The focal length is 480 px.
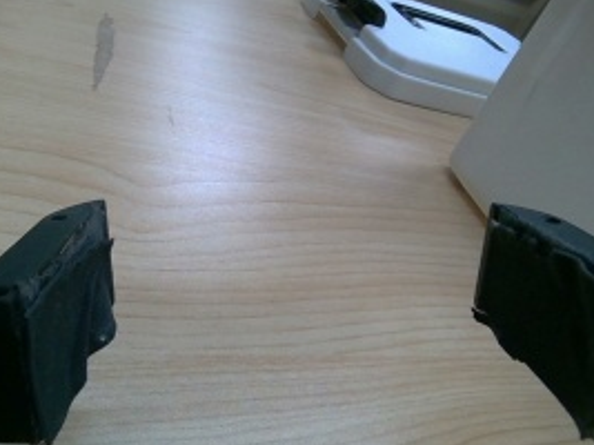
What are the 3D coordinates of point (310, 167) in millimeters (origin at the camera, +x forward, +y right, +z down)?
(265, 6, -30)

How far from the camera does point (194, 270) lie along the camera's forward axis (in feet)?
0.585

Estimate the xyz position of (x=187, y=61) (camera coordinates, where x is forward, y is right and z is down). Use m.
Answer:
(0.304, -0.071, -0.104)

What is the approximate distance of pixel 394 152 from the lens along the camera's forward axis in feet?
1.051

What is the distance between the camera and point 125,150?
0.214 metres

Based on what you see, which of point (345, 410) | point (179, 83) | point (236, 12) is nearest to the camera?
point (345, 410)

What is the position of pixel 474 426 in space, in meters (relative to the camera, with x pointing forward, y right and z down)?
(0.178, 0.062, 0.072)

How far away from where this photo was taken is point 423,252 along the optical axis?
246mm

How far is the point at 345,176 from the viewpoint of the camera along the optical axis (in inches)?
10.73

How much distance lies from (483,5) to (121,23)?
1494mm

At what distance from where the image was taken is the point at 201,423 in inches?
5.40

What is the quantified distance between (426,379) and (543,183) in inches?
5.10

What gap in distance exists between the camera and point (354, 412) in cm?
16.2

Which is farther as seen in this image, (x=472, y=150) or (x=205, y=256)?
(x=472, y=150)

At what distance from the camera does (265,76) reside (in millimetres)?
332

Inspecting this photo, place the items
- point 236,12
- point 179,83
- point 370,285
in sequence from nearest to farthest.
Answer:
point 370,285 → point 179,83 → point 236,12

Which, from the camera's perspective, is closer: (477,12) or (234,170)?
(234,170)

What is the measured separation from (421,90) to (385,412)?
0.919 ft

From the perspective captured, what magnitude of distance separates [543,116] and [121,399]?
9.39 inches

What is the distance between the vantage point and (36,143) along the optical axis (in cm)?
19.5

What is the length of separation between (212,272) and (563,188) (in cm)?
17.7

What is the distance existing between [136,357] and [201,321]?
0.026 meters

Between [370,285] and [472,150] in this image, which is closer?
[370,285]
